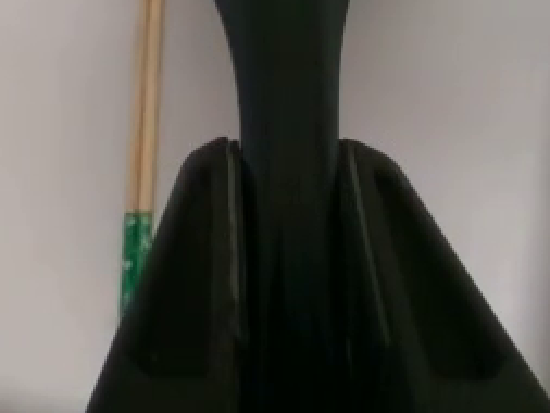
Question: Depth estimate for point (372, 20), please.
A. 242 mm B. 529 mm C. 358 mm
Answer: C

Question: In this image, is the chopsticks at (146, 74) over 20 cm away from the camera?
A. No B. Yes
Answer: B

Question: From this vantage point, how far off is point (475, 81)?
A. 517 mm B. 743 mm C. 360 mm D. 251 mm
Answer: C

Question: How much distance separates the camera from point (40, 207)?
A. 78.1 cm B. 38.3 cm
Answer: B

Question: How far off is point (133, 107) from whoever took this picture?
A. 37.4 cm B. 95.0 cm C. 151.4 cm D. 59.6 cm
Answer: A

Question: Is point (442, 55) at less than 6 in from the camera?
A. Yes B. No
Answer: B

